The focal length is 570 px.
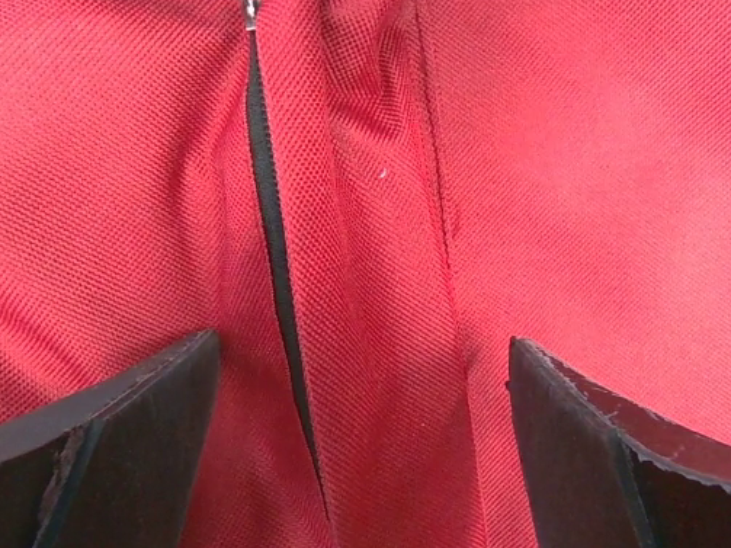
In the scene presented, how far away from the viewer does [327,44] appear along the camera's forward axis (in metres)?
0.129

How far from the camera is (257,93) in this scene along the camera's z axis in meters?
0.120

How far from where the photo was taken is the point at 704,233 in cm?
15.4

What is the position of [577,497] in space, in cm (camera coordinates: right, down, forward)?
(3.6, 3.7, 9.4)

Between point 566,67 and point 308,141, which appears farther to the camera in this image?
point 566,67

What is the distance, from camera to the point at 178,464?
0.122 m

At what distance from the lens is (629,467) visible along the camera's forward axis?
0.244ft

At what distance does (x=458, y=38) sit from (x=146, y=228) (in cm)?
9.4

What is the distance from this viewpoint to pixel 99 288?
0.448 feet

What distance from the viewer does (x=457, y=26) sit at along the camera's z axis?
0.482 feet

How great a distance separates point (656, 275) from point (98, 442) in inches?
5.58

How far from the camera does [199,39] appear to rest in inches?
5.21

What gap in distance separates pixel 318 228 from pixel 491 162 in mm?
58

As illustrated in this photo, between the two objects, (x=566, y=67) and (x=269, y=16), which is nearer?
(x=269, y=16)

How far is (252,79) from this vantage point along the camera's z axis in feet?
0.394

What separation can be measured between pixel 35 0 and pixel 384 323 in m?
0.108

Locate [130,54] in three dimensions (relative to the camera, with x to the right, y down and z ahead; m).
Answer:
(-0.054, -0.051, 0.131)

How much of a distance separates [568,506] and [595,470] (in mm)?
16

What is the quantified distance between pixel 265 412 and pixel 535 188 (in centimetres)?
9.4

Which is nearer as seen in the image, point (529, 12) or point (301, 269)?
point (301, 269)

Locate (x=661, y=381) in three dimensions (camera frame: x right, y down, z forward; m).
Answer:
(0.085, 0.031, 0.158)
